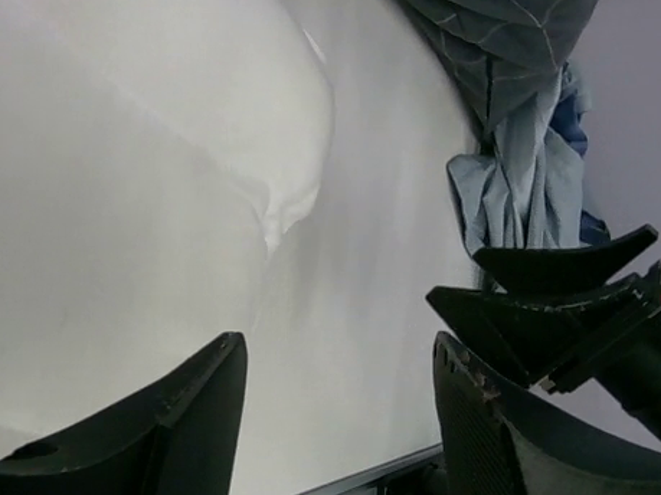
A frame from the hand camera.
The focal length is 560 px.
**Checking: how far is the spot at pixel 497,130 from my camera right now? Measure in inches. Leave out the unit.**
26.7

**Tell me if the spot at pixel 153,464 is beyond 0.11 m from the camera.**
No.

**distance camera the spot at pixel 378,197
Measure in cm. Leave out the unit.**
52.6

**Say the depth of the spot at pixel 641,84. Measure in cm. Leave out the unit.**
85.0

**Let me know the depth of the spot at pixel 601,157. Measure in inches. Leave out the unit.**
34.1

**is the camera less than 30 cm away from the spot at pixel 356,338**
No.

